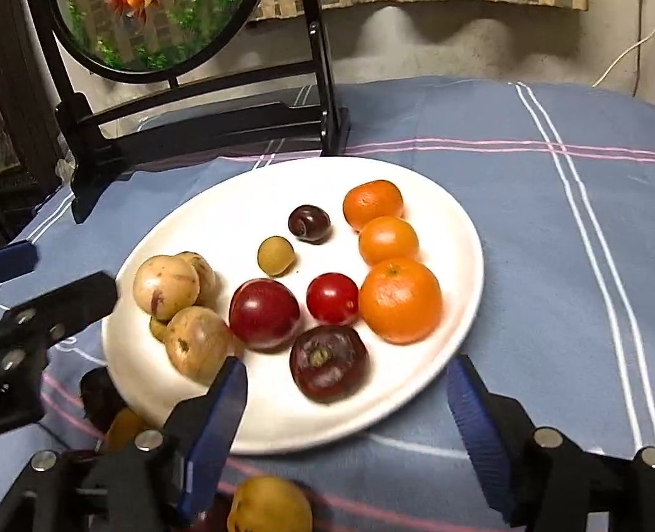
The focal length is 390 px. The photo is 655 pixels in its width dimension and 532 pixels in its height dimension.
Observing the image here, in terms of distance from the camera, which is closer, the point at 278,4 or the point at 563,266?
the point at 563,266

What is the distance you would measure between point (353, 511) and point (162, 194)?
37.1 centimetres

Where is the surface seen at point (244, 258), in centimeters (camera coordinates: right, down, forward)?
(-6.4, -0.6, 29.5)

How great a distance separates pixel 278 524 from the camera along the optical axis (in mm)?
133

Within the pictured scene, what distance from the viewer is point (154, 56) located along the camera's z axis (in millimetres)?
352

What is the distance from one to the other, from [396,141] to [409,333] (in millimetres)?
242

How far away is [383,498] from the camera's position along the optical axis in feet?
0.511

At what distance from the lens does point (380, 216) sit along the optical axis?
10.37 inches

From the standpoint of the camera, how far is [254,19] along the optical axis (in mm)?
763

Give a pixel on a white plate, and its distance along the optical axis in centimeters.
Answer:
(229, 219), 32.4 centimeters

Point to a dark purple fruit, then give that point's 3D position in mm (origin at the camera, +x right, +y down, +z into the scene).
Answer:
(330, 364), at (1, 49, 188)

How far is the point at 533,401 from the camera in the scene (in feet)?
0.553

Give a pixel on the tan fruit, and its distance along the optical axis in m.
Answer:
[166,288], 0.206 m

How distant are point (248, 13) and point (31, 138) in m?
1.364

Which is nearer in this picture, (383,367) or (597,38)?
(383,367)

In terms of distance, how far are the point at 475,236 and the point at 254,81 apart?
0.907 ft

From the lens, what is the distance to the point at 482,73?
0.853 metres

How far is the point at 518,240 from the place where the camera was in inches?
9.66

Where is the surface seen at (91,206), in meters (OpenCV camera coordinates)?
(-0.317, -0.078, 0.444)

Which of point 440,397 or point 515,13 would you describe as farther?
point 515,13
